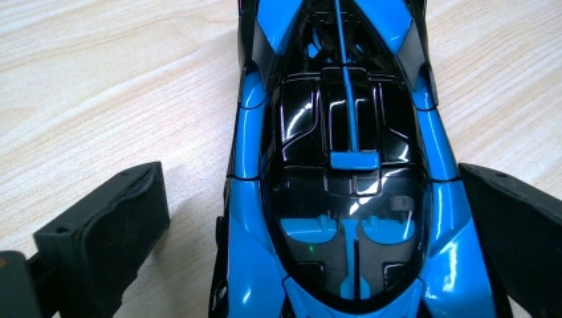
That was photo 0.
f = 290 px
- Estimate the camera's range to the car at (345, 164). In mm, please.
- Approximately 70 millimeters
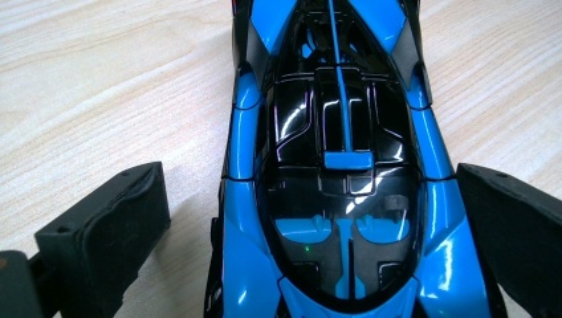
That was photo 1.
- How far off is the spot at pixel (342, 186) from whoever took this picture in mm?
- Approximately 73 millimeters
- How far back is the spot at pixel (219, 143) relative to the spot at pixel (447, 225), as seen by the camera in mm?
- Approximately 38 millimeters
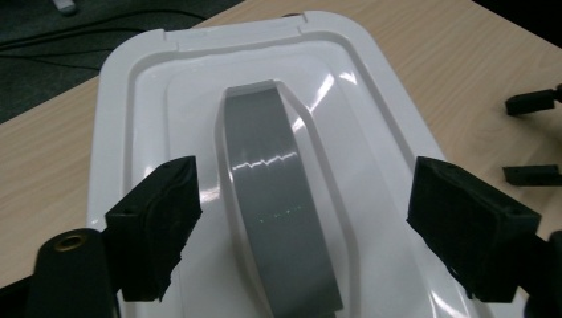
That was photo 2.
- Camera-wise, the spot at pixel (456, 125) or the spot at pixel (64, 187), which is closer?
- The spot at pixel (64, 187)
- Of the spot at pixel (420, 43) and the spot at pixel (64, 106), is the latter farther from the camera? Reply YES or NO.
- NO
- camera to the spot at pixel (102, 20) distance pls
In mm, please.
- Approximately 1299 millimeters
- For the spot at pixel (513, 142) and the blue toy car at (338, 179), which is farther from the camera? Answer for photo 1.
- The spot at pixel (513, 142)
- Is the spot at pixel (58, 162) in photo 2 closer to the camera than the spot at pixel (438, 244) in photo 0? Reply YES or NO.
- NO
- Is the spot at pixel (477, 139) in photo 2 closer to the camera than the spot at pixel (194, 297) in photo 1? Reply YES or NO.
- NO
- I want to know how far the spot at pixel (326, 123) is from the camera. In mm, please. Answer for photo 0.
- Approximately 75 millimeters
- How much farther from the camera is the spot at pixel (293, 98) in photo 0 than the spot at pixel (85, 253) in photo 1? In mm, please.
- 24 millimeters
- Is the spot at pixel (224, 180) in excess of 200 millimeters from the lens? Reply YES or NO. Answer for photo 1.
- NO
